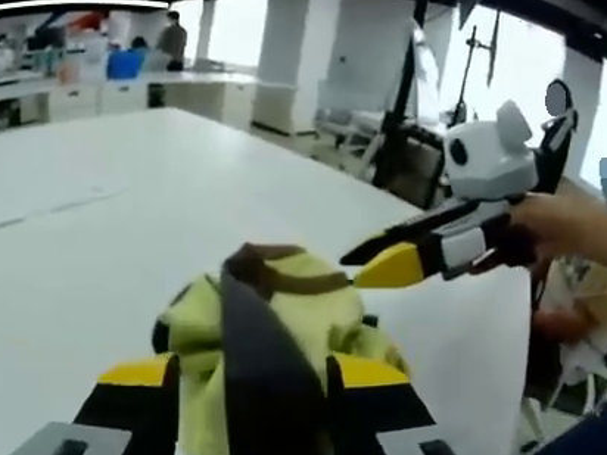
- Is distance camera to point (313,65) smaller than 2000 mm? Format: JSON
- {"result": false}
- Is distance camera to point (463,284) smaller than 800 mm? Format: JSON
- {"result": true}
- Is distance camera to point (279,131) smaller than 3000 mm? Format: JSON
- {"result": false}
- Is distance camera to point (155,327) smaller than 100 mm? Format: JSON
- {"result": false}
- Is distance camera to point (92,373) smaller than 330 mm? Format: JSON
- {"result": true}
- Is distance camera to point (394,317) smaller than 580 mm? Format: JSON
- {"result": true}
